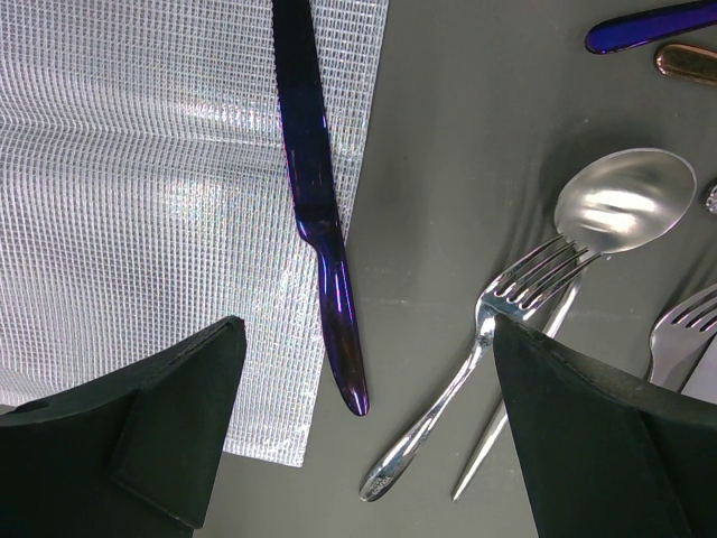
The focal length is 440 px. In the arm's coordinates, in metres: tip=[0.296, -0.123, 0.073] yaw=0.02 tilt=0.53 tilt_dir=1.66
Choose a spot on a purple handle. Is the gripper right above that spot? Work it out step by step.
Purple handle: pixel (618, 34)
Where the gripper would land: (373, 268)
Offset right in the image ≈ 0.089 m
Offset up in the image ≈ 0.094 m
Image right, in the arm's axes = (cos(yaw), sin(yaw)) = (cos(0.02), sin(0.02)) = (1.000, 0.020)
Image up, in the arm's axes = (-sin(yaw), cos(yaw)) = (-0.020, 1.000)
Move = offset right × image right + offset up × image up = 0.089 × (1.000, 0.020) + 0.094 × (-0.020, 1.000) = (0.087, 0.096) m
New position = tip + move = (0.296, -0.123) + (0.087, 0.096) = (0.383, -0.027) m
Length of the move = √(0.087² + 0.096²) = 0.130 m
Lined up (within 0.02 m)? 0.130 ≥ 0.02, so no
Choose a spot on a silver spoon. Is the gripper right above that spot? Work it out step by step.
Silver spoon: pixel (629, 198)
Where the gripper would land: (373, 268)
Offset right in the image ≈ 0.099 m
Offset up in the image ≈ 0.036 m
Image right, in the arm's axes = (cos(yaw), sin(yaw)) = (cos(0.02), sin(0.02)) = (1.000, 0.020)
Image up, in the arm's axes = (-sin(yaw), cos(yaw)) = (-0.020, 1.000)
Move = offset right × image right + offset up × image up = 0.099 × (1.000, 0.020) + 0.036 × (-0.020, 1.000) = (0.098, 0.038) m
New position = tip + move = (0.296, -0.123) + (0.098, 0.038) = (0.394, -0.085) m
Length of the move = √(0.098² + 0.038²) = 0.105 m
Lined up (within 0.02 m)? 0.105 ≥ 0.02, so no
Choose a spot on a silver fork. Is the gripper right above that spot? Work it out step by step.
Silver fork: pixel (533, 279)
Where the gripper would land: (373, 268)
Offset right in the image ≈ 0.074 m
Offset up in the image ≈ -0.004 m
Image right, in the arm's axes = (cos(yaw), sin(yaw)) = (cos(0.02), sin(0.02)) = (1.000, 0.020)
Image up, in the arm's axes = (-sin(yaw), cos(yaw)) = (-0.020, 1.000)
Move = offset right × image right + offset up × image up = 0.074 × (1.000, 0.020) + (-0.004) × (-0.020, 1.000) = (0.074, -0.003) m
New position = tip + move = (0.296, -0.123) + (0.074, -0.003) = (0.370, -0.126) m
Length of the move = √(0.074² + (-0.003)²) = 0.074 m
Lined up (within 0.02 m)? 0.074 ≥ 0.02, so no
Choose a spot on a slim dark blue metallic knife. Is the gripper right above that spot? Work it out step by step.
Slim dark blue metallic knife: pixel (295, 45)
Where the gripper would land: (373, 268)
Offset right in the image ≈ -0.029 m
Offset up in the image ≈ 0.094 m
Image right, in the arm's axes = (cos(yaw), sin(yaw)) = (cos(0.02), sin(0.02)) = (1.000, 0.020)
Image up, in the arm's axes = (-sin(yaw), cos(yaw)) = (-0.020, 1.000)
Move = offset right × image right + offset up × image up = -0.029 × (1.000, 0.020) + 0.094 × (-0.020, 1.000) = (-0.031, 0.093) m
New position = tip + move = (0.296, -0.123) + (-0.031, 0.093) = (0.265, -0.030) m
Length of the move = √((-0.031)² + 0.093²) = 0.098 m
Lined up (within 0.02 m)? 0.098 ≥ 0.02, so no
